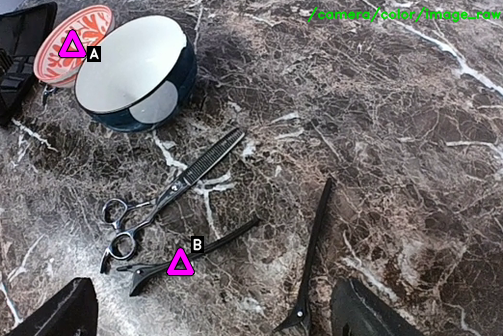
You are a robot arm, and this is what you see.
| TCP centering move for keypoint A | Left: 181 mm, up: 21 mm. |
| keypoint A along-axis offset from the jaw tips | 335 mm. |
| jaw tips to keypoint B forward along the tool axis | 106 mm. |
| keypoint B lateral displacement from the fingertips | Left: 25 mm. |
